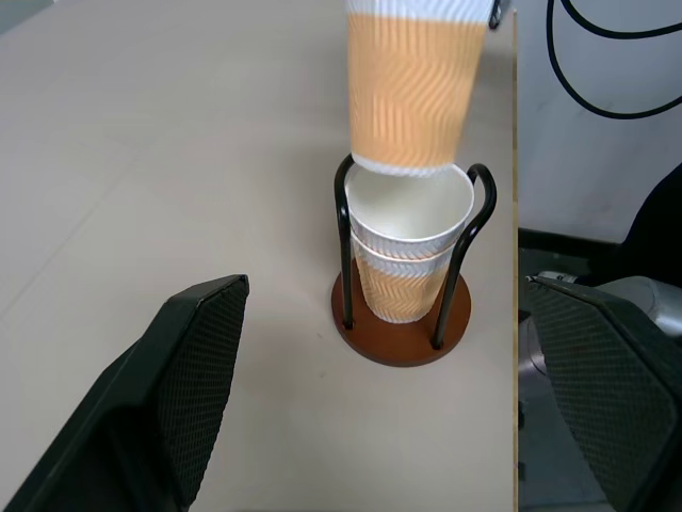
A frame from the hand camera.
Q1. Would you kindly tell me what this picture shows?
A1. It shows a gripper's view of tan and white paper cups at a small holder with black rods on a light table.

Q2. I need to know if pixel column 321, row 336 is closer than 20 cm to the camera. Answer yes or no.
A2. No.

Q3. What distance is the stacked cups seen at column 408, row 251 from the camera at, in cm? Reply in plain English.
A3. About 21.8 cm from the camera.

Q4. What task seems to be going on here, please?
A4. Stacking or unstacking paper cups.

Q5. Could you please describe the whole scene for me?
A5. A pale tabletop holds a round brown base with curved black rods, and paper cups are nested between the rods. Another tan and white cup with a rippled surface is just above them, partly cut off by the top of the picture. Dark gripper fingers with textured pads reach in from both sides, and a black cable is visible at the upper right.

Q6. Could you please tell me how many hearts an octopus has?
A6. An octopus has three hearts.

